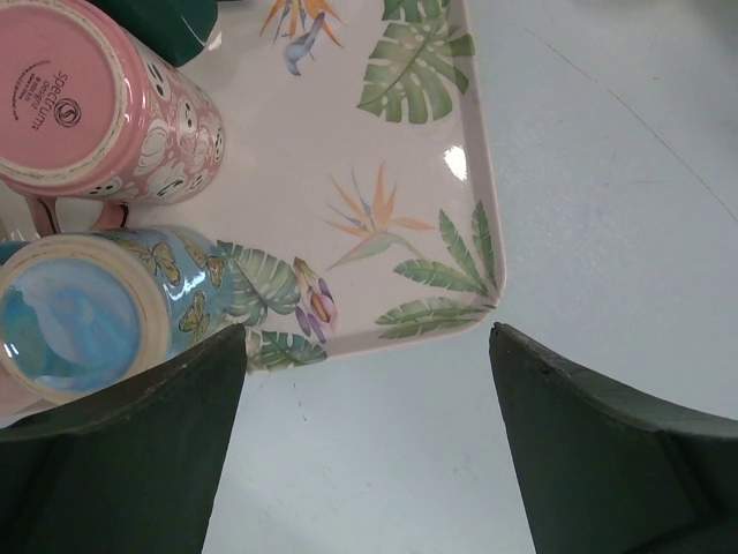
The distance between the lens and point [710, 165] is 32.4 cm.
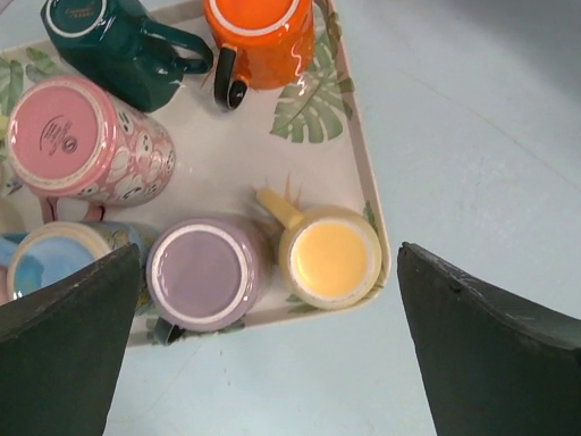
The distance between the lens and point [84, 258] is 29.1 cm.
